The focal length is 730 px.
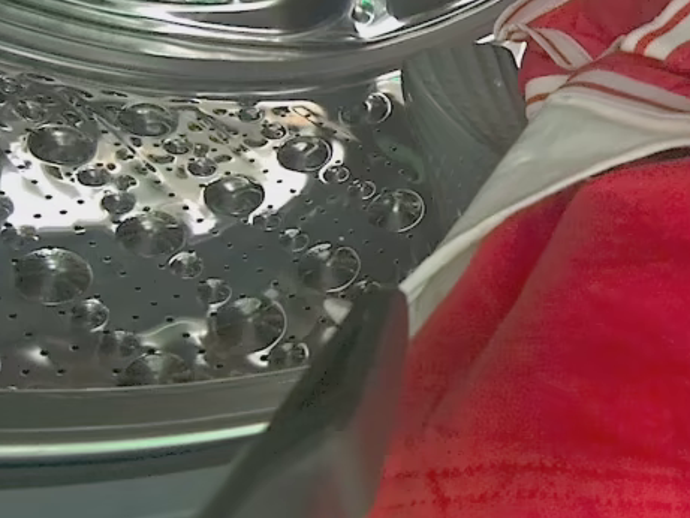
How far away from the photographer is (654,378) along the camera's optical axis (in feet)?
0.386

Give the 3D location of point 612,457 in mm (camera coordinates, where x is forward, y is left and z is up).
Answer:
(112, -42, -33)

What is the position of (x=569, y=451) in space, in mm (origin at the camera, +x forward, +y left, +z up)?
(114, -36, -32)

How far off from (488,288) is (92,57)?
0.305 meters

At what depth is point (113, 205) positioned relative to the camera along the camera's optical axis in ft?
1.111

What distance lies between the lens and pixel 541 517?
11.3 centimetres

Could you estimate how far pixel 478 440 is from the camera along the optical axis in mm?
120

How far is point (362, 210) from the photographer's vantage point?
1.112 feet

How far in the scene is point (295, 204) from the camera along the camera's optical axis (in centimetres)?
34.7

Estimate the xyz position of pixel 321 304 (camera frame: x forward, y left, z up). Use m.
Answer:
(0.310, 0.008, -0.019)

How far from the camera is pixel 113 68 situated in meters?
0.399

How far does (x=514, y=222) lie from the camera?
0.543 feet

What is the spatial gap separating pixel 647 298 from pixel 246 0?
32.2 cm

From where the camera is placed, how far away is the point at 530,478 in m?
0.114
